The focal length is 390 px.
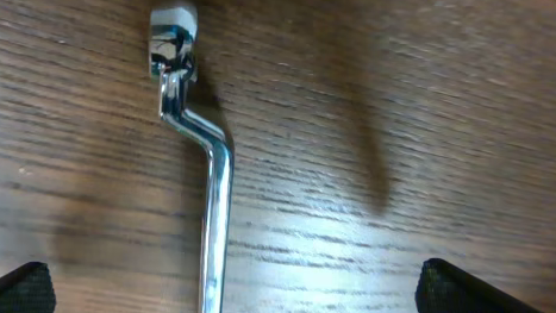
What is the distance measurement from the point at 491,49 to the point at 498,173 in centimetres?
3.5

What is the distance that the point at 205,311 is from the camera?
108mm

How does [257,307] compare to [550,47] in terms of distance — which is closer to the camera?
[550,47]

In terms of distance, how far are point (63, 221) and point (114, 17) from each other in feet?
0.169

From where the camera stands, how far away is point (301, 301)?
0.390ft

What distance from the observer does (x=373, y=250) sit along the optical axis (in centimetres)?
11.4

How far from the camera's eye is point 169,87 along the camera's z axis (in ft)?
0.233

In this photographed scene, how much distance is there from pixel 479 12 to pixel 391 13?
0.019 m

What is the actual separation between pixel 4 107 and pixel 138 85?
28 millimetres

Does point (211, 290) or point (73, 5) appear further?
point (211, 290)

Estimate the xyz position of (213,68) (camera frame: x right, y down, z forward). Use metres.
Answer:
(-0.013, -0.018, 0.079)

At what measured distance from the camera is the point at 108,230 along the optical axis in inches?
3.66

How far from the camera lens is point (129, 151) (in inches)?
3.30

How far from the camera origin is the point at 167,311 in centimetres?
11.1

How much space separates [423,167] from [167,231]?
0.220ft

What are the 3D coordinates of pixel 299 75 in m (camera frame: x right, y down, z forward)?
(0.004, -0.017, 0.083)

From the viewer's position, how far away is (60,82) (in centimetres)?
7.3

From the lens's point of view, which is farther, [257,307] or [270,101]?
[257,307]

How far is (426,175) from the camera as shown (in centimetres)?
10.4

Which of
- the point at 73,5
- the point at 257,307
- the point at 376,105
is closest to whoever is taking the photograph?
the point at 73,5

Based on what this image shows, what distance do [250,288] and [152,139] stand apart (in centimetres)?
5.4

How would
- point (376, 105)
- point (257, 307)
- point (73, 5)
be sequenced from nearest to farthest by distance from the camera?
1. point (73, 5)
2. point (376, 105)
3. point (257, 307)

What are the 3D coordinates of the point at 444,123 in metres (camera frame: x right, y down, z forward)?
(0.040, -0.008, 0.097)
